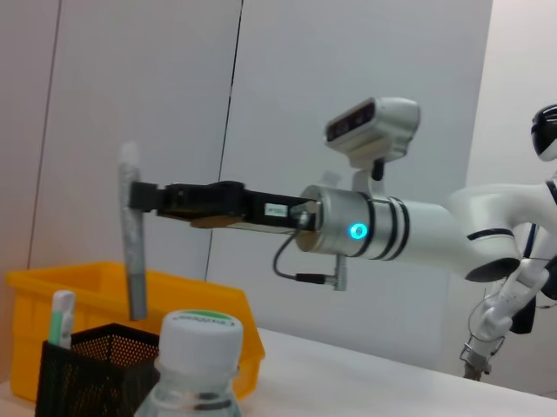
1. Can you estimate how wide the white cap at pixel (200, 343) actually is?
1.2 inches, roughly.
